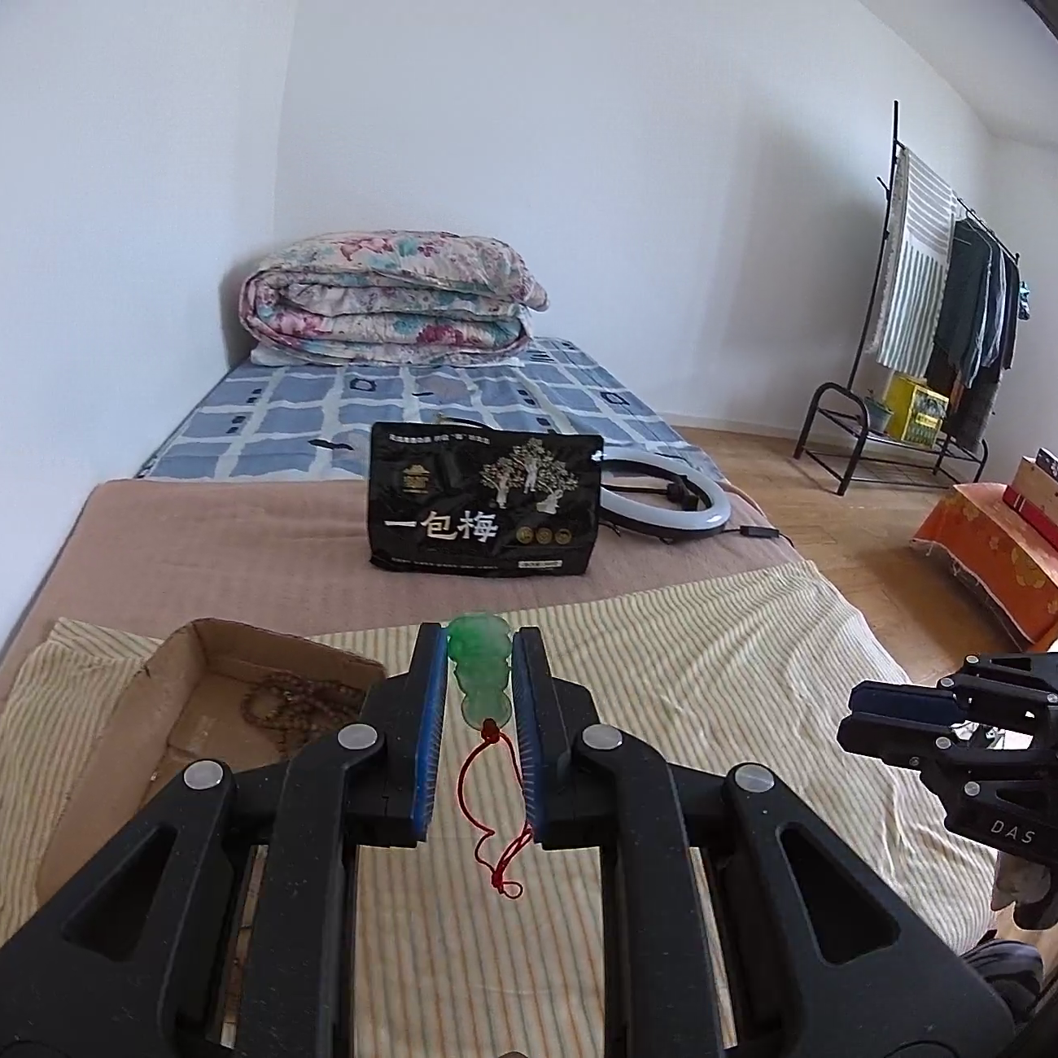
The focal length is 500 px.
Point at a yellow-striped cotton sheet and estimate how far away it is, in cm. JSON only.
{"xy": [728, 670], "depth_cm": 42.6}
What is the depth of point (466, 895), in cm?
24.7
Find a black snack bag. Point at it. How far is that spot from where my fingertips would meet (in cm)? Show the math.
Where the fingertips would meet: at (474, 643), depth ≈ 13.1 cm
Black snack bag: at (475, 501), depth ≈ 50.6 cm
Ahead = object depth - fingertip depth = 50.6 - 13.1 = 37.5 cm
Right of the fingertips ≈ 0.0 cm
Down from the fingertips ≈ -4.6 cm
Straight-line distance = √(ahead² + right² + down²) = √(37.5² + 0.0² + (-4.6)²) = 37.8 cm
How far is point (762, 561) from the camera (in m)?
0.59
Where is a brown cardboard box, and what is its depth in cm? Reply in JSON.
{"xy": [177, 714], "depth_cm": 31.3}
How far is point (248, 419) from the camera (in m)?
0.86
